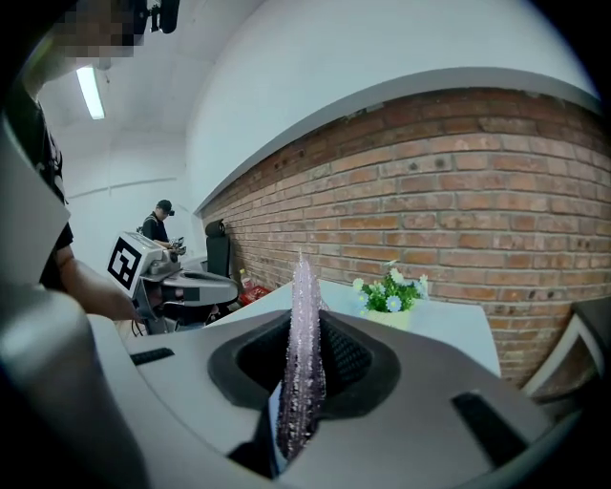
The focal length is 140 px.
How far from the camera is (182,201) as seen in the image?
2074 mm

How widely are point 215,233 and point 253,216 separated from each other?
58.2cm

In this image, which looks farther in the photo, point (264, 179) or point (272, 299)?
point (264, 179)

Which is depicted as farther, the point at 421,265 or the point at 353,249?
the point at 353,249

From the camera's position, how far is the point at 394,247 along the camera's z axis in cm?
46.0

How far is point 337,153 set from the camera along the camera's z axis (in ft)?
1.683

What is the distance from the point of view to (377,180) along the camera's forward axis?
1.470 feet

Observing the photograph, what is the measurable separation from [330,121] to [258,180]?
0.578m

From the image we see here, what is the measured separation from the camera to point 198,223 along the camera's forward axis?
7.426ft

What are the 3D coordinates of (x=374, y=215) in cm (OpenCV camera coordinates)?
(23.7, -9.2, 48.3)

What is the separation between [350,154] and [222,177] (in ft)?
3.001

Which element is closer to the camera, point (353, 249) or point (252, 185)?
point (353, 249)

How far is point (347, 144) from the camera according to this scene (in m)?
0.480

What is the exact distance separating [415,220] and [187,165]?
10.360 feet

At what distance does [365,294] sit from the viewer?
312mm

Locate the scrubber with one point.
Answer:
[304,382]

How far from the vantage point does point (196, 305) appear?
15.6cm

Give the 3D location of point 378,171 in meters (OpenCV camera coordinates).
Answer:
(0.241, -0.238, 0.438)
